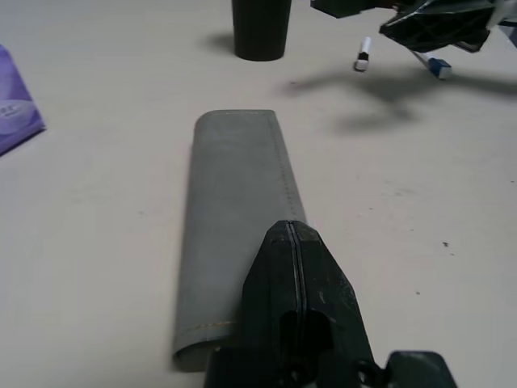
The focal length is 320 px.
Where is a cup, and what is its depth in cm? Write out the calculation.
Position in the image: (260, 28)
Edges: (233, 30), (287, 30)
Size in the image = 287 − 233 = 54 px
Real size ≈ 5.8 cm
Depth = focal length × real size ÷ size in the image = 320 × 5.8 ÷ 54 = 34.4 cm
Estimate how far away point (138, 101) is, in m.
0.278
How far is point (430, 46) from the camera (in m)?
0.210
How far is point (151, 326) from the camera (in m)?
0.128
